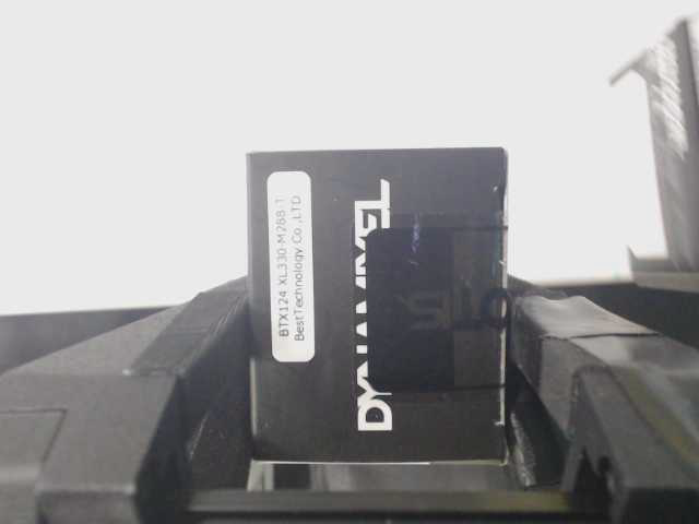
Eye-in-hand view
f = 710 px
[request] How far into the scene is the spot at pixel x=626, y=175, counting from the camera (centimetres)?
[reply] about 19.8 centimetres
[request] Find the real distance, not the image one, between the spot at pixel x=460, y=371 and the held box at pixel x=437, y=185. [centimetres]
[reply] about 3.6 centimetres
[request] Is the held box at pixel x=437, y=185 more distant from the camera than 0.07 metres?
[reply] yes
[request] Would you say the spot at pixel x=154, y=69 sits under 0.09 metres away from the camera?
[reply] no
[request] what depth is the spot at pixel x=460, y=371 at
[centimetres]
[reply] about 13.5 centimetres
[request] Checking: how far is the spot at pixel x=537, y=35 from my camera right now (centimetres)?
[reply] about 20.7 centimetres
